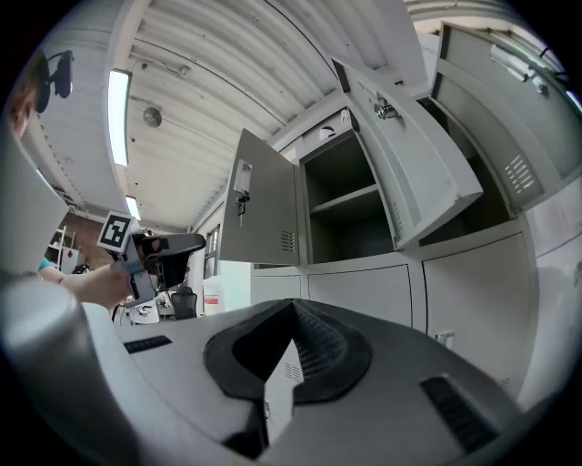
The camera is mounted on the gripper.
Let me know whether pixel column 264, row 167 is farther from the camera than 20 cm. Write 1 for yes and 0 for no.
1

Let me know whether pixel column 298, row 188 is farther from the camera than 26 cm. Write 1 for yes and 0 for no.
1

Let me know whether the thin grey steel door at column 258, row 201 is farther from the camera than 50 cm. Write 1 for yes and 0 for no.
0

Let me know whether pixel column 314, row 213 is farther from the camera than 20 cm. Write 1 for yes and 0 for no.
1

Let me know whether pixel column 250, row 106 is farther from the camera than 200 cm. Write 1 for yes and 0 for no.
0

